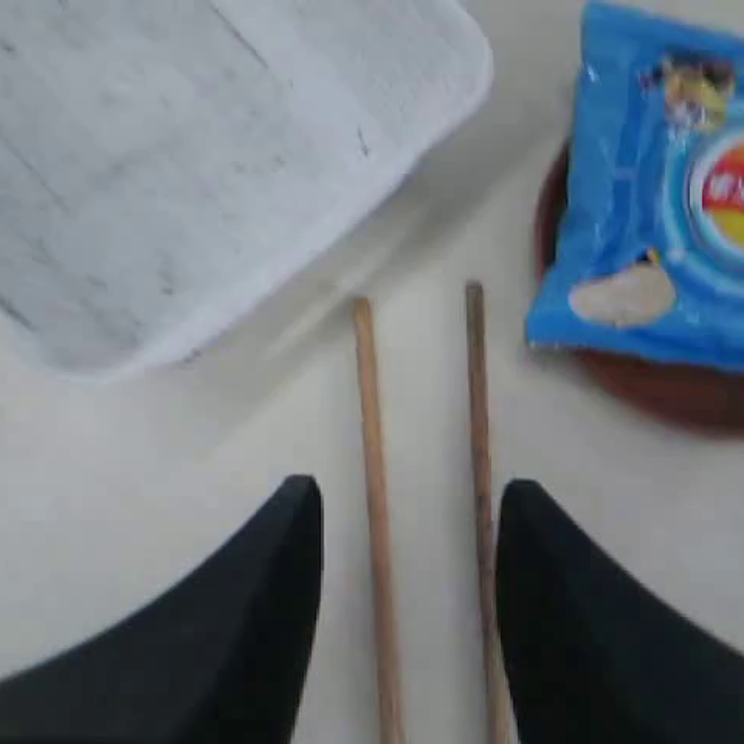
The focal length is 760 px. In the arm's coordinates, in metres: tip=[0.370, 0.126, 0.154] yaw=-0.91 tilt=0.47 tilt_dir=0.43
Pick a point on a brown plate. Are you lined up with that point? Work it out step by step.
Brown plate: at (699, 399)
Going straight down, the gripper lands at: (333, 476)
Error right in the picture ≈ 0.140 m
Error up in the picture ≈ 0.032 m
Picture right, in the arm's axes = (cos(yaw), sin(yaw)) = (cos(-0.91), sin(-0.91)) = (0.614, -0.790)
Picture up, in the arm's axes = (-sin(yaw), cos(yaw)) = (0.790, 0.614)
Move = error right × picture right + error up × picture up = 0.140 × (0.614, -0.790) + 0.032 × (0.790, 0.614) = (0.111, -0.091) m
Target = tip + move = (0.370, 0.126) + (0.111, -0.091) = (0.481, 0.035) m
Distance to move = √(0.111² + (-0.091)²) = 0.144 m
Lined up (within 0.02 m)? 0.144 ≥ 0.02, so no
